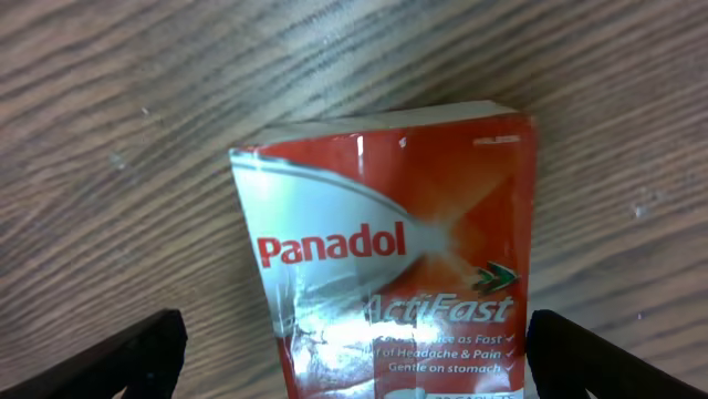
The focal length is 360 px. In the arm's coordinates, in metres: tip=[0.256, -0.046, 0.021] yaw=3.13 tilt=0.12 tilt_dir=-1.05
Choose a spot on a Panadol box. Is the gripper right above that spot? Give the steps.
Panadol box: at (387, 244)
Where the gripper would land: (350, 323)
Offset right in the image: about 0.009 m
Offset up in the image: about 0.024 m
Image right, in the arm's axes = (cos(yaw), sin(yaw)) = (cos(3.13), sin(3.13)) = (-1.000, 0.012)
Image up, in the arm's axes = (-sin(yaw), cos(yaw)) = (-0.012, -1.000)
Move = offset right * image right + offset up * image up = 0.009 * (-1.000, 0.012) + 0.024 * (-0.012, -1.000) = (-0.009, -0.024) m
New position = tip + move = (0.256, -0.046) + (-0.009, -0.024) = (0.247, -0.070) m
Length of the move = sqrt((-0.009)^2 + (-0.024)^2) = 0.026 m
Lined up (within 0.02 m)? 0.026 >= 0.02, so no
